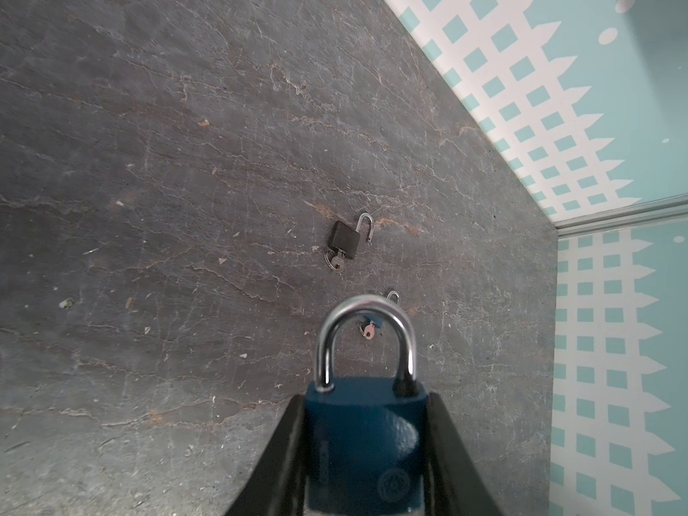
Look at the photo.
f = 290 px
Question: The spot at pixel 113,47 — depth?
Answer: 224 mm

Question: Check if the black padlock at pixel 343,239 is closer to camera than the blue padlock at pixel 364,442.
Answer: No

Question: Work out how far the ringed key at pixel 336,263 is from the blue padlock at pixel 364,442.
Answer: 229 mm

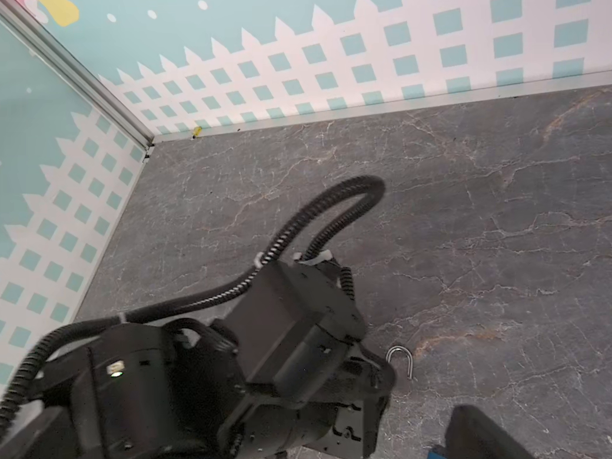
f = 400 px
Question: The spot at pixel 355,421 — depth?
Answer: 305 mm

Question: Check if the spot at pixel 435,54 is closer to camera than the spot at pixel 23,240.
Answer: Yes

Question: Work out how far the spot at pixel 595,172 is from the spot at pixel 282,417.
Answer: 393 mm

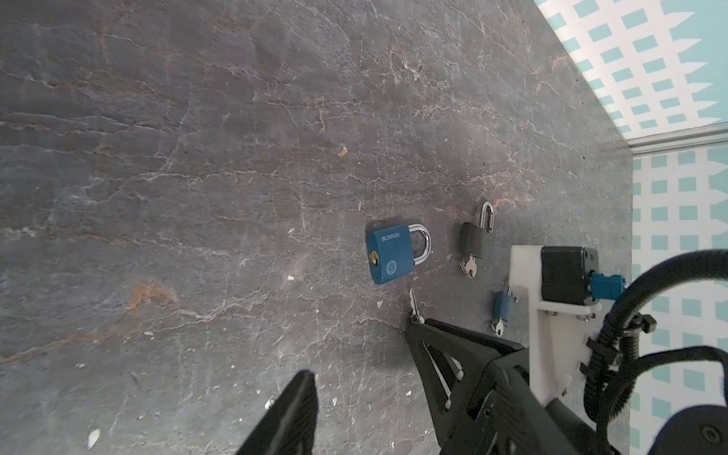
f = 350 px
Question: The blue padlock at pixel 391,253 — depth?
Answer: 266 mm

Question: Check if the spot at pixel 396,228 is closer to camera than the spot at pixel 508,5.
Answer: Yes

Question: Work out how far the spot at pixel 508,5 is from the blue padlock at pixel 391,253.
Answer: 355 mm

